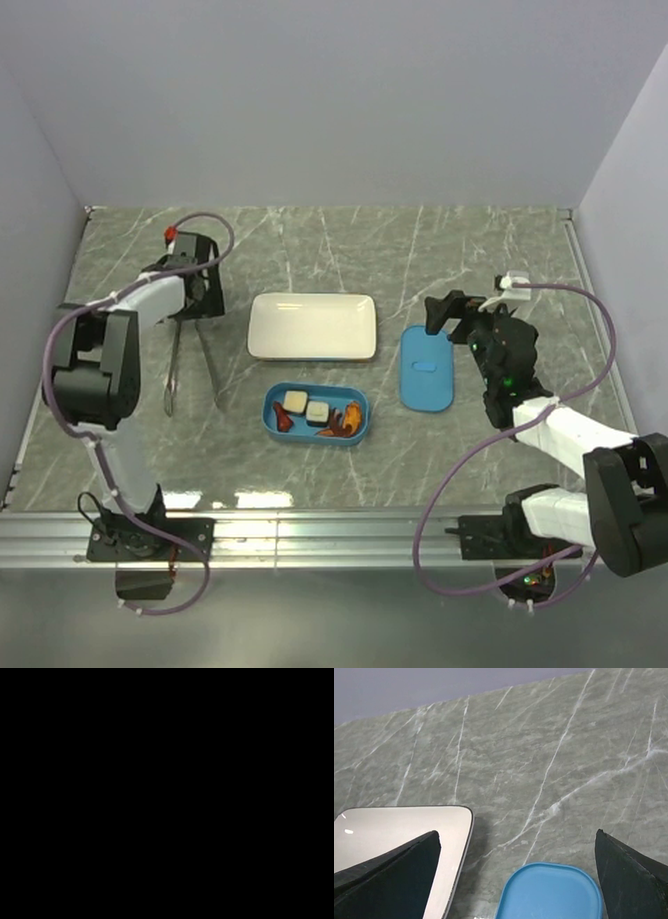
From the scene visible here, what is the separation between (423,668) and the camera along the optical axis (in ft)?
1.779

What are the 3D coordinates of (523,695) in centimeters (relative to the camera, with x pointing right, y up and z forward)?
(3.9, 17.2, 48.7)

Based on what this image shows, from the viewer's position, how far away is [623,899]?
3.87 inches

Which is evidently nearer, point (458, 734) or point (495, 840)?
point (495, 840)

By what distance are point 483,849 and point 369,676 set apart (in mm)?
465

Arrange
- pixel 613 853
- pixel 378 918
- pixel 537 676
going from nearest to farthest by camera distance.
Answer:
1. pixel 378 918
2. pixel 613 853
3. pixel 537 676

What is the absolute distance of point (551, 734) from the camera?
0.405 metres

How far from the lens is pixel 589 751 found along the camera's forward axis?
0.359 m

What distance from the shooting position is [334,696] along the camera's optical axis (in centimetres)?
66.0

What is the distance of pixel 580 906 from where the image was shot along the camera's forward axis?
24.7 cm

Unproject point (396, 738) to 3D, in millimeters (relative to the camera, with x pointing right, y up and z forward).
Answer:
(-207, 110, 571)

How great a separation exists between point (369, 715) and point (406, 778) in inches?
11.54

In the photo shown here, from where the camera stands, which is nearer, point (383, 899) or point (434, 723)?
point (383, 899)

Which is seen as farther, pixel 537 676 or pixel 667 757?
pixel 537 676

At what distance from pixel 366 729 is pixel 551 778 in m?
0.481

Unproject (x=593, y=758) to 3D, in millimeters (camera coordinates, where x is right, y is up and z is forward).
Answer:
(120, 45, 350)

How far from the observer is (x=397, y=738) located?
57.0 cm

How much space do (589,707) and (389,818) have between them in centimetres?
33.4

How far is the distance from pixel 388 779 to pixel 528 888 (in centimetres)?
33.9

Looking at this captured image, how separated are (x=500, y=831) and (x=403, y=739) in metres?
0.325

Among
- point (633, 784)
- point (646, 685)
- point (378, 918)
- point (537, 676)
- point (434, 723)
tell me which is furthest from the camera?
point (434, 723)

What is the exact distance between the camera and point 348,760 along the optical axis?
59.6 centimetres

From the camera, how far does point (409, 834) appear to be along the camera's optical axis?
0.382 metres
